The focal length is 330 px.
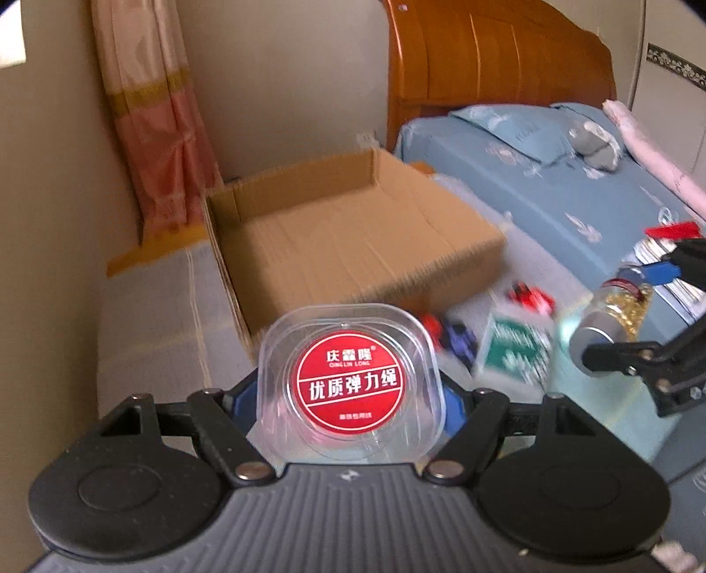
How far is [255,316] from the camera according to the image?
29.6 centimetres

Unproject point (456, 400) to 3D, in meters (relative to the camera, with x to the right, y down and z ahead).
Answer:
(0.036, 0.035, 0.102)

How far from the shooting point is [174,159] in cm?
68.0

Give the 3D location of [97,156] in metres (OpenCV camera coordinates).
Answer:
(-0.519, -0.285, 0.483)

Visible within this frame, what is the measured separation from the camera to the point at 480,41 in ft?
2.903

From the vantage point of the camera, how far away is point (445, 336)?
0.854 ft

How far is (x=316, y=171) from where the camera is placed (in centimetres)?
40.3

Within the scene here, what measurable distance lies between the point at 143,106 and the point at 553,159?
1.113 m

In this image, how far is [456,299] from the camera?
0.970ft

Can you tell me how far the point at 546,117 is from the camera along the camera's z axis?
3.044 ft

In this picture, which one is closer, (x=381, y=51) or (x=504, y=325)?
(x=504, y=325)

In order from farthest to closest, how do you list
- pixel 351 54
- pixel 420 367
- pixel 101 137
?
1. pixel 351 54
2. pixel 101 137
3. pixel 420 367

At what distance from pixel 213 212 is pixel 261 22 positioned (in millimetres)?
837

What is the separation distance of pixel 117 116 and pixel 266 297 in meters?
0.661

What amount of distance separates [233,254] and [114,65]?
597mm

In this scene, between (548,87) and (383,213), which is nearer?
(383,213)

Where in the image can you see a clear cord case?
[349, 384]

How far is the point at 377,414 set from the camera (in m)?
0.112
